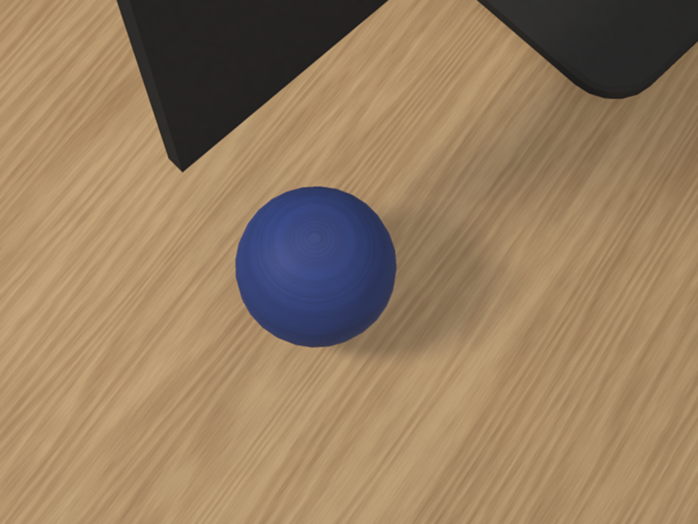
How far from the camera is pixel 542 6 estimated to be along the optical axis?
52.3cm

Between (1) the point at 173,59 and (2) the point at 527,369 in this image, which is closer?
(1) the point at 173,59

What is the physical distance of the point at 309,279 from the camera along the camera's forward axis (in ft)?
1.371

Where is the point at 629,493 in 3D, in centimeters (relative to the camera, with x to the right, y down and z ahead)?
(11.7, 9.6, 45.5)

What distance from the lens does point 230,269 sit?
1.593ft

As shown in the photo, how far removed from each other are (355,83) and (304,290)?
5.50 inches

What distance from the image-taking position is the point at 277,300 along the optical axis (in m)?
0.424

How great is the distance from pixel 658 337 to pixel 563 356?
4.3cm

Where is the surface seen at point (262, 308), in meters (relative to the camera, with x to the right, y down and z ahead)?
(-0.034, 0.019, 0.431)

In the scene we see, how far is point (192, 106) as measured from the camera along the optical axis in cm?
36.9

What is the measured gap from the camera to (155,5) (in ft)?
1.008

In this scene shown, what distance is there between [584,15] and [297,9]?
19.9 cm

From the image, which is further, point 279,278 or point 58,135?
point 58,135

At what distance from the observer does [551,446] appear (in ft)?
1.512

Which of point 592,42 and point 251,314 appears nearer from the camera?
point 251,314

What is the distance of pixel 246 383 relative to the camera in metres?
0.468

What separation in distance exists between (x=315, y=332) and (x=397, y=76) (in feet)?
0.497
